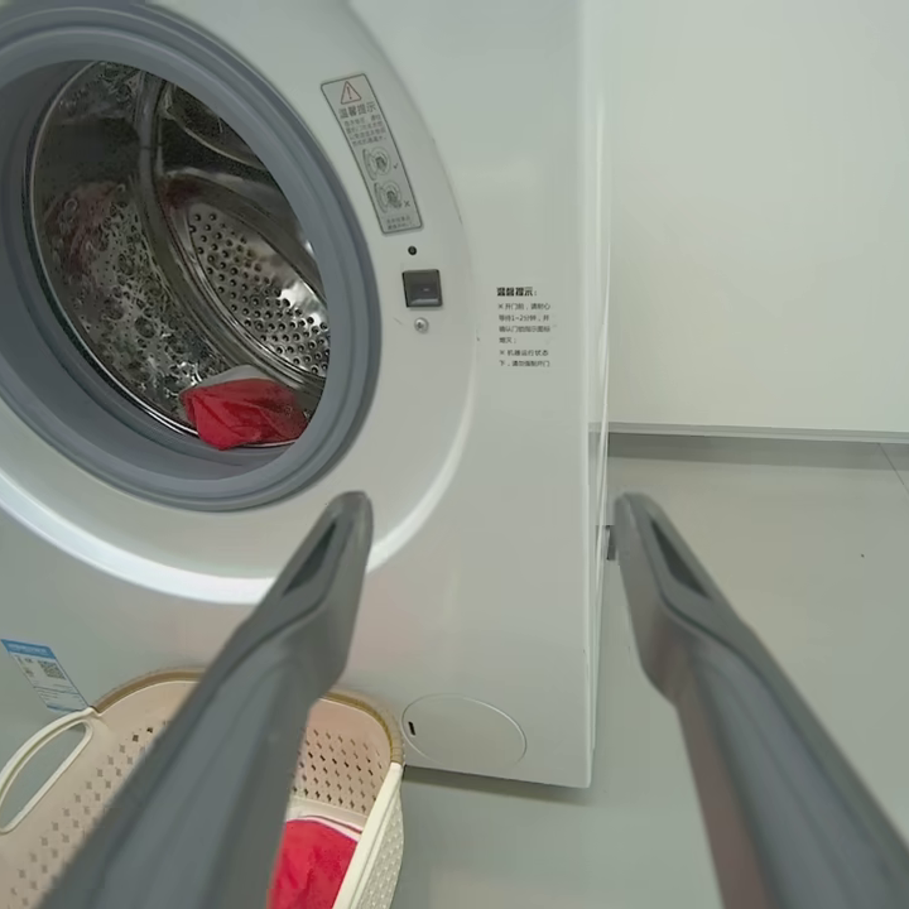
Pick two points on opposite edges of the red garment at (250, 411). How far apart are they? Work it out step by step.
Actual size: about 9.4 cm
Edge pixels: (190, 419), (299, 405)
Size in pixels = sqrt((299 - 190)^2 + (419 - 405)^2) = 110 px
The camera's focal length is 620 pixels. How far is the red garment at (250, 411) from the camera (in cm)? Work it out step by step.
Depth = focal length * actual size / size in pixels = 620 * 9.4 / 110 = 53.0 cm
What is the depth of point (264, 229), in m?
0.677
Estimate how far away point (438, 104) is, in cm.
27.0
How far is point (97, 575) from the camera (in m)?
0.478
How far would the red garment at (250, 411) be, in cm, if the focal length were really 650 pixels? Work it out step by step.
Depth = focal length * actual size / size in pixels = 650 * 9.4 / 110 = 55.5 cm
